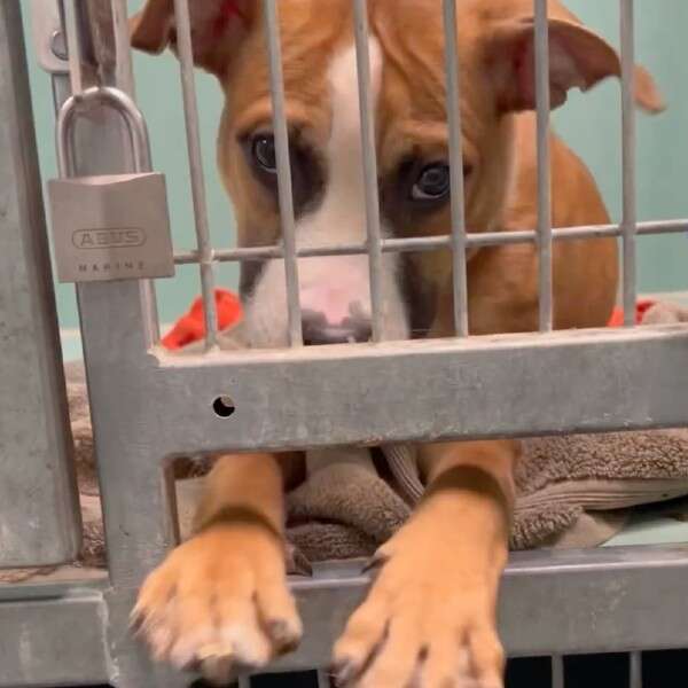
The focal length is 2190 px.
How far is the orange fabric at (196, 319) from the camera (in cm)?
134.3
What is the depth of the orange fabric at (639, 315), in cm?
130.3
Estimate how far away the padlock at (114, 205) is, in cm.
73.3
